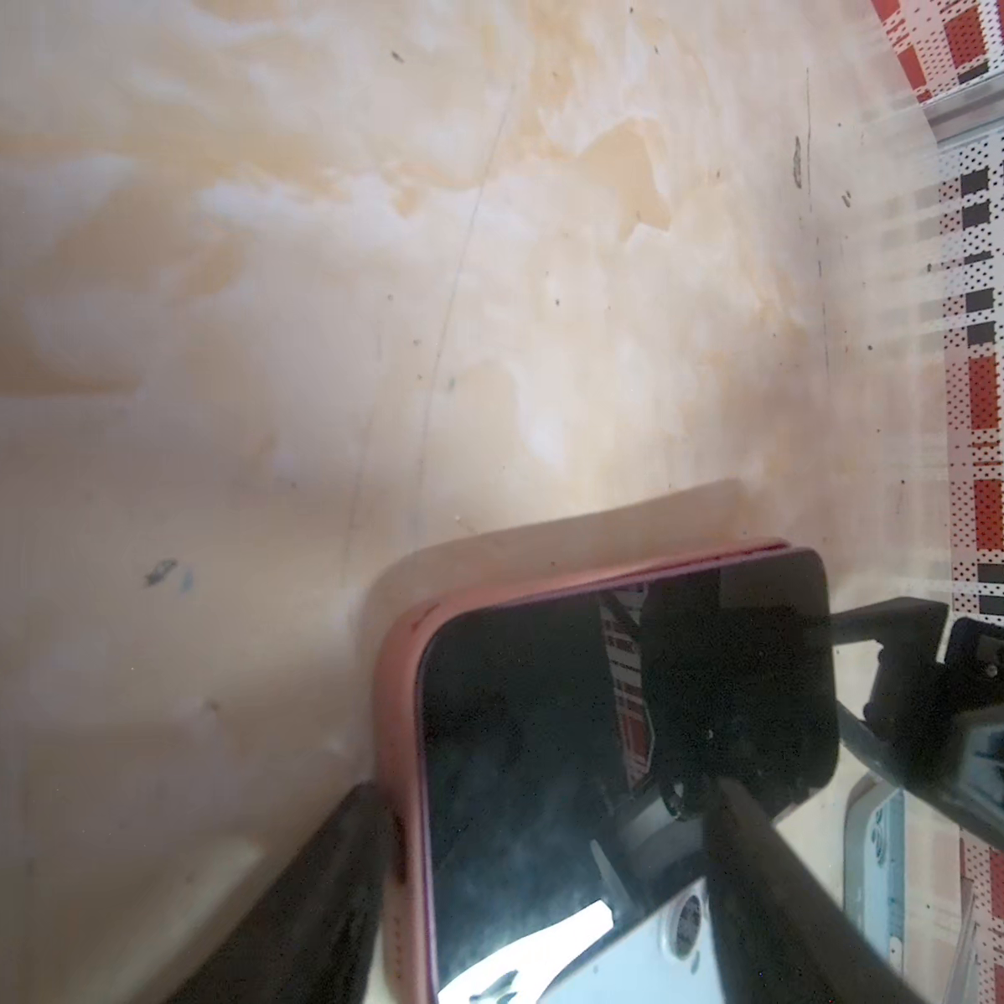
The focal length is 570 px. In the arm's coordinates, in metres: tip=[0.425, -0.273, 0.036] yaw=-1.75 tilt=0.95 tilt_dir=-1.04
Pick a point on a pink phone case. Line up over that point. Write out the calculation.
Pink phone case: at (401, 695)
Where the gripper would land: (494, 802)
Gap right in the picture ≈ -0.017 m
Gap up in the picture ≈ 0.020 m
Picture right, in the arm's axes = (cos(yaw), sin(yaw)) = (cos(-1.75), sin(-1.75)) = (-0.178, -0.984)
Picture up, in the arm's axes = (-sin(yaw), cos(yaw)) = (0.984, -0.178)
Move = gap right × picture right + gap up × picture up = -0.017 × (-0.178, -0.984) + 0.020 × (0.984, -0.178) = (0.023, 0.013) m
Goal = tip + move = (0.425, -0.273) + (0.023, 0.013) = (0.448, -0.260) m
Length of the move = √(0.023² + 0.013²) = 0.026 m
Lined up to begin with (within 0.02 m)? 0.026 ≥ 0.02, so no
